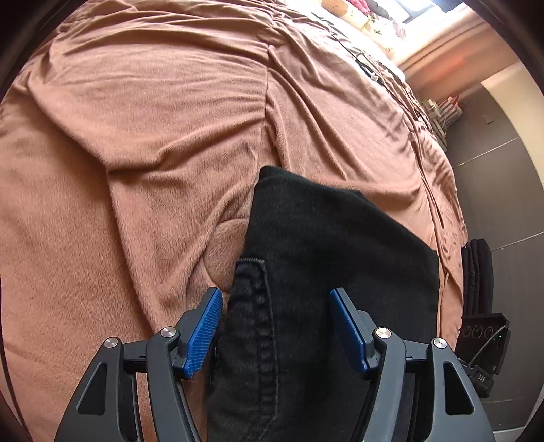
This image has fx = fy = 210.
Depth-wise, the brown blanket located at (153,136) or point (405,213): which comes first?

It's the brown blanket located at (153,136).

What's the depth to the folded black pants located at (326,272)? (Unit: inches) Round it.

5in.

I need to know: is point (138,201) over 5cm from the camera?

Yes.

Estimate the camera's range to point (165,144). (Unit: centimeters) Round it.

Point (165,144) sits about 13cm away.

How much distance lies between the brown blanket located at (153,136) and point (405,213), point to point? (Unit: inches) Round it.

~13in

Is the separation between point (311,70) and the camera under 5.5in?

No.

